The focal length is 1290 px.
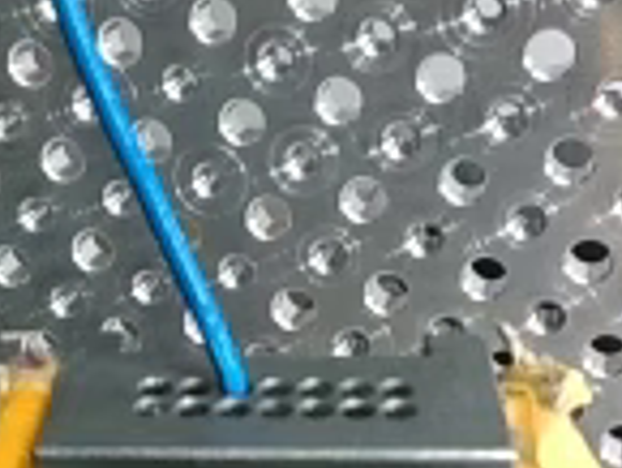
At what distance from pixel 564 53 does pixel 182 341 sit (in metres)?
0.107

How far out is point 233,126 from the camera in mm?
282

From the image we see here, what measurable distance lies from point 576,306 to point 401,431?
6.71 inches

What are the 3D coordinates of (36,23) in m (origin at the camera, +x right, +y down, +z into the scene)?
(-0.059, -0.045, 0.283)

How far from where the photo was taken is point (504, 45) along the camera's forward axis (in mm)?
263

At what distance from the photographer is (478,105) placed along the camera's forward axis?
0.268 metres

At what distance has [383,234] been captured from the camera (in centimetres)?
28.0

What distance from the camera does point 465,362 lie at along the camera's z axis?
0.402 feet

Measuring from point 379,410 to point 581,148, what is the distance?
161 millimetres

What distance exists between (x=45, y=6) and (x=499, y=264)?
11.2cm

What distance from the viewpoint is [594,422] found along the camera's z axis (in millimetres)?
283

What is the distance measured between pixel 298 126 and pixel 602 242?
0.224ft

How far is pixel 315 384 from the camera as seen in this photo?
119 mm

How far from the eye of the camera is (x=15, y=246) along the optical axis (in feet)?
0.989

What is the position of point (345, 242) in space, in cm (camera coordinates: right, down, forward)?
(0.7, 0.2, 28.3)

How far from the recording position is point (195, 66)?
278 millimetres

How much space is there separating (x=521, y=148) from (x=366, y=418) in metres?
0.162

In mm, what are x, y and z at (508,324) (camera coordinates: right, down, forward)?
(43, 20, 280)
